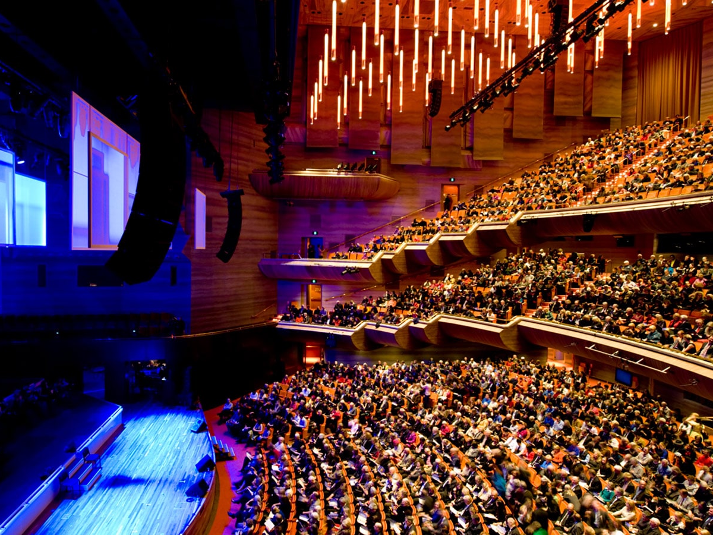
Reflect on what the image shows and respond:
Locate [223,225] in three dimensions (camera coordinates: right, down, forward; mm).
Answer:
(-3863, -1207, 14490)

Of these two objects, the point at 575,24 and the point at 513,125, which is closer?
the point at 575,24

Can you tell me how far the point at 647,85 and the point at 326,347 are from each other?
1285cm

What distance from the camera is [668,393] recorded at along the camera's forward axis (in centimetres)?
1208

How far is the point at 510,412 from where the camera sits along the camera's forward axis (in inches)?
361

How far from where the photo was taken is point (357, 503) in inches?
262

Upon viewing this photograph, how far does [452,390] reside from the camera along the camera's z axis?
35.4 feet

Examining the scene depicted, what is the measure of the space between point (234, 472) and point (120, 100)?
21.6 ft

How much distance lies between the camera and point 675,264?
11269 millimetres

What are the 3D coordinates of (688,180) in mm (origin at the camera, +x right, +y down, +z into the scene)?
(5675, -1499, 9384)

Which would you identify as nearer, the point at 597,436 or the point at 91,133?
the point at 91,133

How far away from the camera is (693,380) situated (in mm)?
7587

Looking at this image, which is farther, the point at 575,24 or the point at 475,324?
the point at 475,324

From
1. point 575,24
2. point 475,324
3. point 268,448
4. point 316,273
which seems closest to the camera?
point 575,24

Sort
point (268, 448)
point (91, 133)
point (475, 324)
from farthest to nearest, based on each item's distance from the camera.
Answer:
point (475, 324)
point (268, 448)
point (91, 133)

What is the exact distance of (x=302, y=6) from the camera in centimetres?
1374

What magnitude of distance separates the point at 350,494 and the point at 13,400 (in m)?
6.70

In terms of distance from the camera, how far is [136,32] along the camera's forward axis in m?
4.91

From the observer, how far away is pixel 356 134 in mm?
16928

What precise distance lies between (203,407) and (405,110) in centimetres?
1119

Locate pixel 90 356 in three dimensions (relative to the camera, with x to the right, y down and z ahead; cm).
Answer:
(-630, 211, 1162)

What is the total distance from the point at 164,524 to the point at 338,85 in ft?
45.6

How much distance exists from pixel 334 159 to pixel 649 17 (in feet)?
31.7
